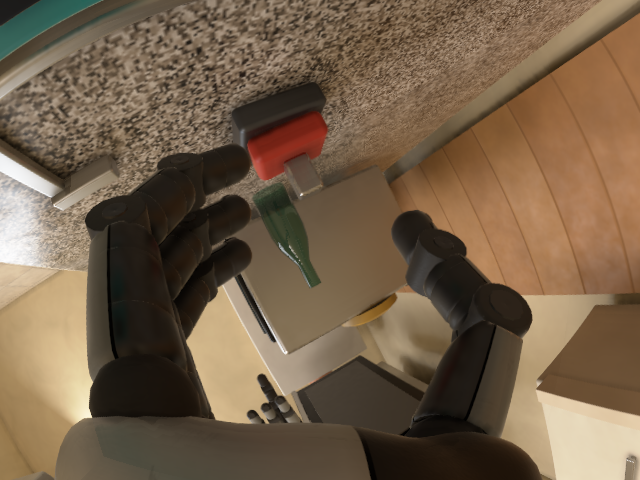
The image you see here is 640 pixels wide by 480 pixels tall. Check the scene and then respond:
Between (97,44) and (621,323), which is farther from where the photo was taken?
(621,323)

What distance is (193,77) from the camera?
19.2 cm

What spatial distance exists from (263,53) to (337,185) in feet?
1.801

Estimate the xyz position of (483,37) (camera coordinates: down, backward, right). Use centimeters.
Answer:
(-26.9, -32.7, 21.7)

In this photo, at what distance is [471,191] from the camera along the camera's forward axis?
106.5cm

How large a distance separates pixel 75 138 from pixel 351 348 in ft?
8.950

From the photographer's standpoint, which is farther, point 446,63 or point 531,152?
point 531,152

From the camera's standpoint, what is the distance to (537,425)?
125.0 centimetres

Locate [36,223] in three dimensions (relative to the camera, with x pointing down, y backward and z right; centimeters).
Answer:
(-1.6, -22.6, -27.6)

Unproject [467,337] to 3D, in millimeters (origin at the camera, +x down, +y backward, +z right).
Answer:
(27, -79, 41)

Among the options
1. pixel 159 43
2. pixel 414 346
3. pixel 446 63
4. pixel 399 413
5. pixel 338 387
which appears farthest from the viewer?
pixel 414 346

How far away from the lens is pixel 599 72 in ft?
1.486

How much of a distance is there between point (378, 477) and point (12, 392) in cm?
470.9

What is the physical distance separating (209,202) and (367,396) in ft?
5.050

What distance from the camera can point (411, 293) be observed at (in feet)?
6.737

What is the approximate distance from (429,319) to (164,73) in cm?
207.5

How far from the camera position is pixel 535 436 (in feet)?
4.225

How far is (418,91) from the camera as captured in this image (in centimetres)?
45.4

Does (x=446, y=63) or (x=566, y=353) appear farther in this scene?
(x=566, y=353)

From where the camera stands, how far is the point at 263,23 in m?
0.173

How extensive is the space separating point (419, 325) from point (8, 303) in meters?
4.352

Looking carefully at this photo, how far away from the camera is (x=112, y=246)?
59mm

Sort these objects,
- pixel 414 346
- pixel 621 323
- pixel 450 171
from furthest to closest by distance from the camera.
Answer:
pixel 414 346 → pixel 450 171 → pixel 621 323
